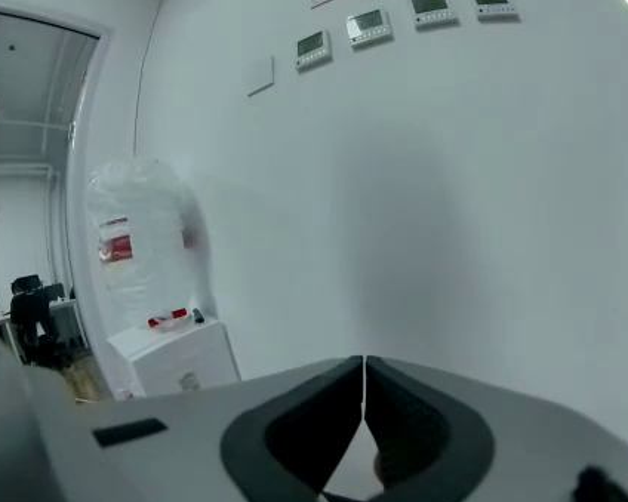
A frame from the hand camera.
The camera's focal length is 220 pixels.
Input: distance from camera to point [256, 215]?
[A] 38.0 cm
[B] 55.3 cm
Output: [B]
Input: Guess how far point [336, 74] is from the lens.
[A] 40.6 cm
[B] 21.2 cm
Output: [A]
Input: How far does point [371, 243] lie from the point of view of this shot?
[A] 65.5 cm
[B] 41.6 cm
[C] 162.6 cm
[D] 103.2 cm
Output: [B]
